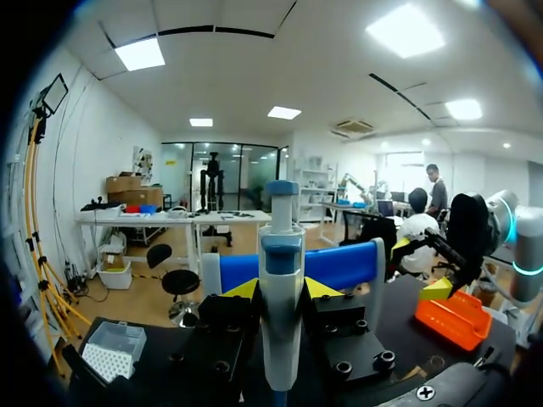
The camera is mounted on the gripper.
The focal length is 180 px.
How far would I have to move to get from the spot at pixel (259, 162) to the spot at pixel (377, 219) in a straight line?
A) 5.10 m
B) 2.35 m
A)
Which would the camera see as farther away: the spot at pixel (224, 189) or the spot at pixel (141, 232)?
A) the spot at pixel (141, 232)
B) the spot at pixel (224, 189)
B)
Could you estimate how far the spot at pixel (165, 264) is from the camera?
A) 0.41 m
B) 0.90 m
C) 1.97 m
C)
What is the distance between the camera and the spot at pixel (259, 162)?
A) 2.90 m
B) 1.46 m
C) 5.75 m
C)
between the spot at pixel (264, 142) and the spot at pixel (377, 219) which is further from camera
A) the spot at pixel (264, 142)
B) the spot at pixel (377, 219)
A)
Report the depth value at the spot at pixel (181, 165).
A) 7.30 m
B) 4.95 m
B)
